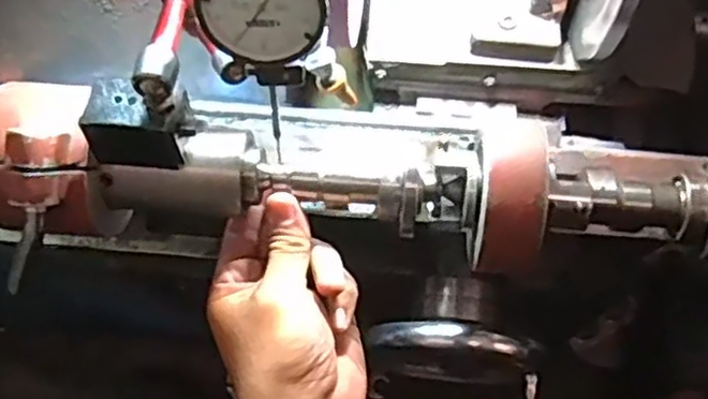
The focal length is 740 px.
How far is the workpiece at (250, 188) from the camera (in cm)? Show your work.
Endpoints: (103, 190), (417, 204)
True size ≈ 16.9 cm
Apparent size = √((417 − 103)² + (204 − 190)²) = 314 px
Depth = focal length × true size / apparent size = 740 × 16.9 / 314 = 39.8 cm
